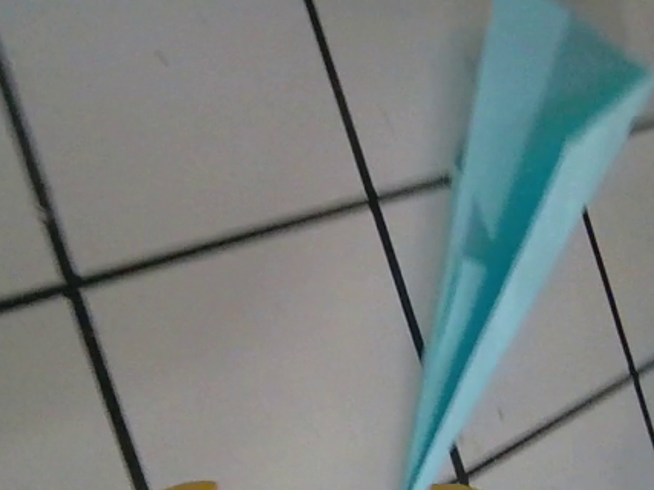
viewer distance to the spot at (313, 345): 0.187 metres.
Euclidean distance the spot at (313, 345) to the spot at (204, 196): 0.056 metres.
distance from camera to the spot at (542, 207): 0.223 metres.
